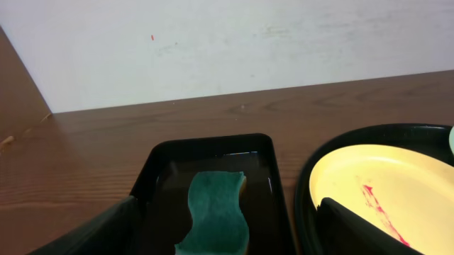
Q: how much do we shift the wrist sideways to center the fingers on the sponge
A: left 1.0 cm
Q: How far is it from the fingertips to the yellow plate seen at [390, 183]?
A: 28.6 cm
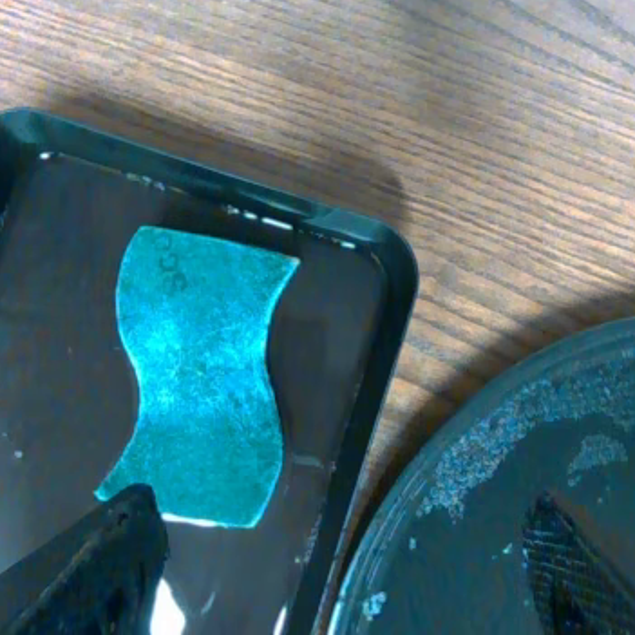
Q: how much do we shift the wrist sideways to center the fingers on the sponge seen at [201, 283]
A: left 5.8 cm
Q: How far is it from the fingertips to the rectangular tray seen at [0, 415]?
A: 22.1 cm
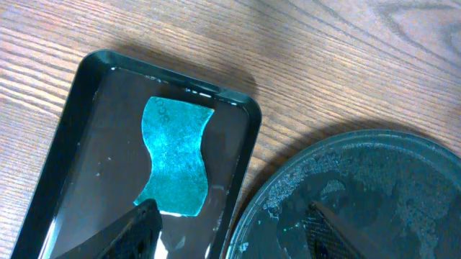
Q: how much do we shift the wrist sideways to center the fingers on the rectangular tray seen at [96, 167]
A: left 14.9 cm
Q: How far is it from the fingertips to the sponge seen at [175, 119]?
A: 16.4 cm
